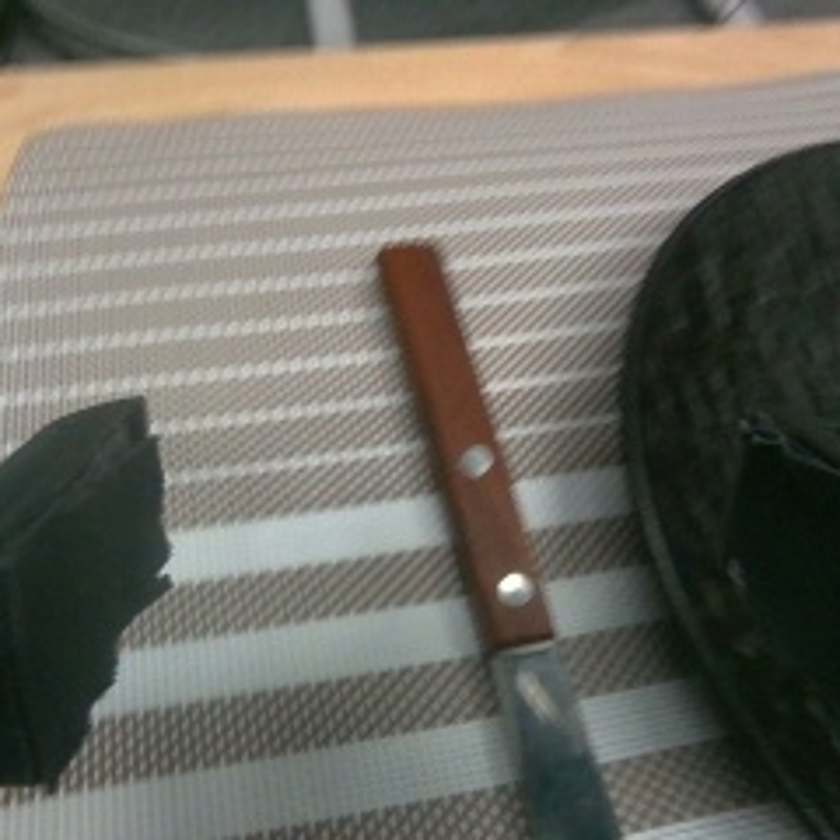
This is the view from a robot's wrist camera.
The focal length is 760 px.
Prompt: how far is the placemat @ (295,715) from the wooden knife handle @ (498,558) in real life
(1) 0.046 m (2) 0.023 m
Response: (1) 0.046 m

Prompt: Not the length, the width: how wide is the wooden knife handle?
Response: 0.012 m

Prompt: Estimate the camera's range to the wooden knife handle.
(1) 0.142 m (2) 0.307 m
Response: (1) 0.142 m

